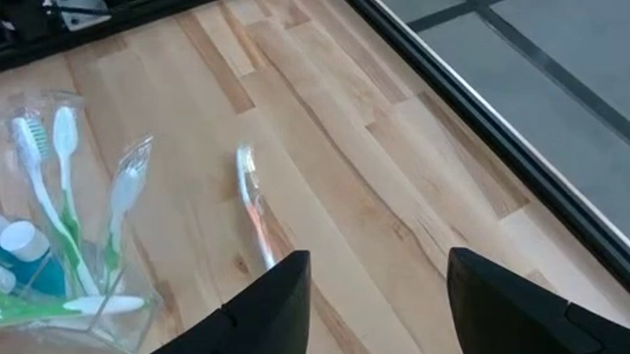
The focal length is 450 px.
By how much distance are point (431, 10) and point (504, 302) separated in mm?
2049

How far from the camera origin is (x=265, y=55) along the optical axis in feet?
1.803

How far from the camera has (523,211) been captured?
0.413 m

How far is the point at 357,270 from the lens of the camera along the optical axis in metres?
0.388

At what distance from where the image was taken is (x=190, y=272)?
1.296 ft

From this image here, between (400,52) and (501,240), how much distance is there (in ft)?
0.855

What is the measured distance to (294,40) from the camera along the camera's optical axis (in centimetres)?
56.4

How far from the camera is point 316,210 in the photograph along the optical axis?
425mm

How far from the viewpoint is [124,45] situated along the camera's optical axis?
57.0 centimetres

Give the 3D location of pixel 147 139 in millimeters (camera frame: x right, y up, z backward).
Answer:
(-174, 39, -483)

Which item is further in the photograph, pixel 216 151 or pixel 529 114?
pixel 529 114

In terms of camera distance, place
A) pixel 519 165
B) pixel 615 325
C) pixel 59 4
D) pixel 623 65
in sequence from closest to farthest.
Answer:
pixel 615 325 → pixel 519 165 → pixel 59 4 → pixel 623 65

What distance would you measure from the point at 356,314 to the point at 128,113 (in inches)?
12.98

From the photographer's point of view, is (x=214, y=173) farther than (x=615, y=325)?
Yes

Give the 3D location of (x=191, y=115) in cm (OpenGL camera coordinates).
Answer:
(-13.2, 6.5, -49.9)

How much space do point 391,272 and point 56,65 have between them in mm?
461

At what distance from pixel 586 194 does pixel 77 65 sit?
1.437 meters

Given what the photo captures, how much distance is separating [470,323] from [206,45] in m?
0.532

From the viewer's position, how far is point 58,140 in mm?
296

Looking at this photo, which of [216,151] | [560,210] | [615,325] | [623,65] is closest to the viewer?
[615,325]

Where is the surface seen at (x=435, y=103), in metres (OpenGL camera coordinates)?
(0.135, 0.081, -0.495)

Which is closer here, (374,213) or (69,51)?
(374,213)

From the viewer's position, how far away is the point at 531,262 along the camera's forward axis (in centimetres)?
38.3
